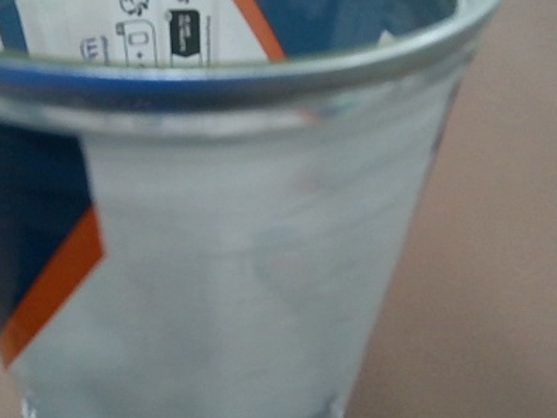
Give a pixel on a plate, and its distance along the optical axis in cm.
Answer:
I'd need a view that shows the plate, and this one doesn't.
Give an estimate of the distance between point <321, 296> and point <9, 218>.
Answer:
My estimate is 4.6 centimetres.
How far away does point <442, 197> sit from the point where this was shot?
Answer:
34.3 centimetres.
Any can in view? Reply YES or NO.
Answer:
YES
